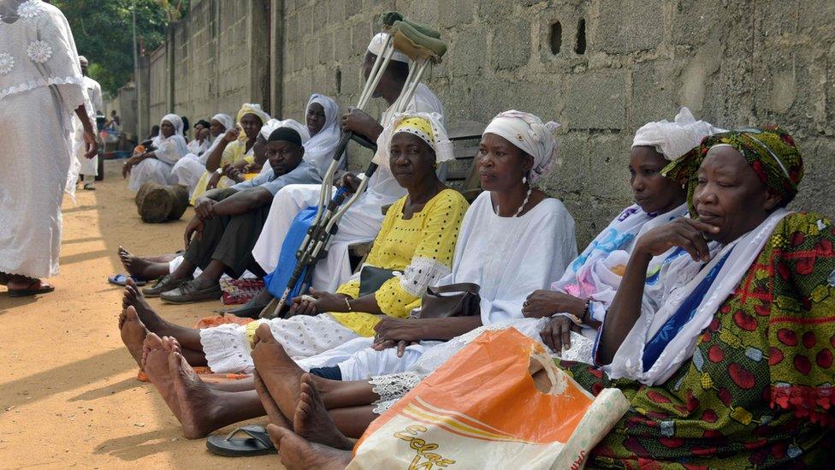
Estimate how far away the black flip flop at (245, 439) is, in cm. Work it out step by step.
Endpoints: (206, 446), (270, 438)
Physical size ≈ 25.6 cm
Size in the image = √((270 − 206)² + (446 − 438)²) = 64 px
Focal length ≈ 870 px
Distance from the camera = focal length × physical size / size in the image = 870 × 25.6 / 64 = 348.0 cm
